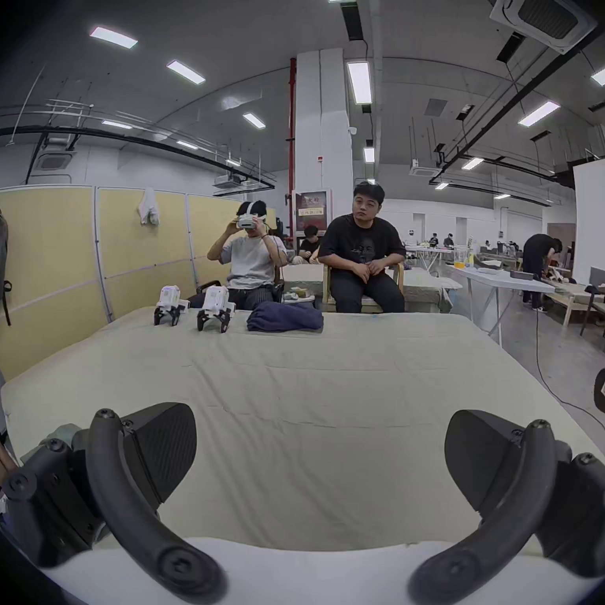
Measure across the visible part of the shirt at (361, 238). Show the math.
True size ≈ 55.7 cm
Edge pixels: (324, 234), (402, 244)
Size in pixels = √((402 − 324)² + (244 − 234)²) = 79 px
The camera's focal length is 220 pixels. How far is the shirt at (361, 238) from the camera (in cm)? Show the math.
Distance = focal length × true size / size in pixels = 220 × 55.7 / 79 = 155.1 cm
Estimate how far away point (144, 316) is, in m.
1.09
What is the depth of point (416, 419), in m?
0.42
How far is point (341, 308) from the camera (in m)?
1.38
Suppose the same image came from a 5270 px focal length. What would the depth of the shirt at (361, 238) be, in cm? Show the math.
Distance = focal length × true size / size in pixels = 5270 × 55.7 / 79 = 3715.7 cm
